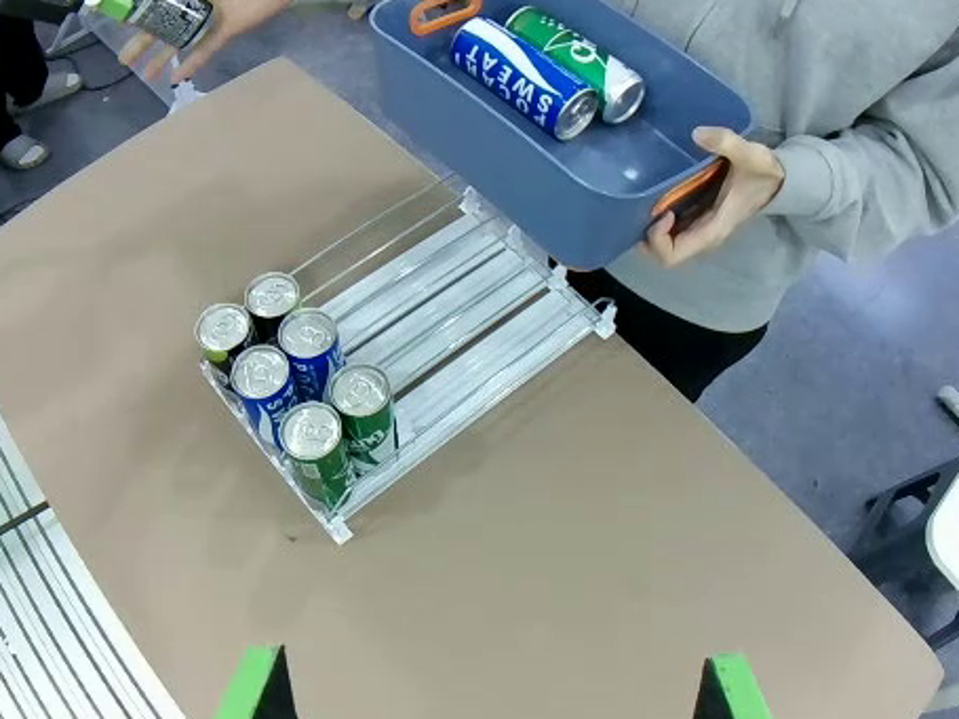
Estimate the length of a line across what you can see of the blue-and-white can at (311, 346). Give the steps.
Actual size ≈ 7.7 cm
Endpoints: (299, 310), (326, 390)
Size in the image = √((326 − 299)² + (390 − 310)²) = 84 px
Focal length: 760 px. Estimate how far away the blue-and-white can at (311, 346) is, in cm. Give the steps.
Distance from the camera = focal length × actual size ÷ size in the image = 760 × 7.7 ÷ 84 = 69.7 cm
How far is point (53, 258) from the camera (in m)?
0.834
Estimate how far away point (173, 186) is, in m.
0.883
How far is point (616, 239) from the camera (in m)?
0.535
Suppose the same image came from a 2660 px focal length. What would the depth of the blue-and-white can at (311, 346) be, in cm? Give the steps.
Distance from the camera = focal length × actual size ÷ size in the image = 2660 × 7.7 ÷ 84 = 243.8 cm
